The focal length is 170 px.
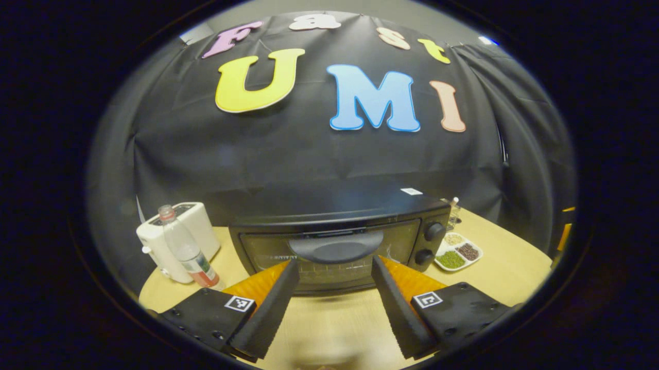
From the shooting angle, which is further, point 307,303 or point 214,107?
point 214,107

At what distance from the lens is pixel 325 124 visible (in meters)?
0.523

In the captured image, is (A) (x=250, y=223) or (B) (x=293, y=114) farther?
(B) (x=293, y=114)

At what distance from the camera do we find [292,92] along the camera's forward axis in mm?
480

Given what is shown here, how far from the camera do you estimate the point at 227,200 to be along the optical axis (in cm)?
53.4

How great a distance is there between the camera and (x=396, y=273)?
0.106 meters

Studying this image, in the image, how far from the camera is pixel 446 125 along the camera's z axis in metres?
0.561

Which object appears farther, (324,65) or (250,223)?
(324,65)

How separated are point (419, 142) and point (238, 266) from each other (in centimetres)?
76.4

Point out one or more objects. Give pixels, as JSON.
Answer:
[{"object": "black electric oven", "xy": [334, 236]}, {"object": "wooden table", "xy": [509, 262]}, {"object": "white toaster", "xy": [201, 225]}]

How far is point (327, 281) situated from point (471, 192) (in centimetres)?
87.3

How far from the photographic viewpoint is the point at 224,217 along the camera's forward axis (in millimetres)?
548

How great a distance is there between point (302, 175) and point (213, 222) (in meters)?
0.441

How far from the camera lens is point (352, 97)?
1.673 ft

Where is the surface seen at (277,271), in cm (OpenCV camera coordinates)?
(-4.4, 7.9, 11.8)

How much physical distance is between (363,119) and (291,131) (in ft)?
0.839

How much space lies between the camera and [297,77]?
0.467 meters

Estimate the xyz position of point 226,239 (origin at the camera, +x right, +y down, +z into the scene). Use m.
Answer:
(-0.325, 0.183, 0.426)
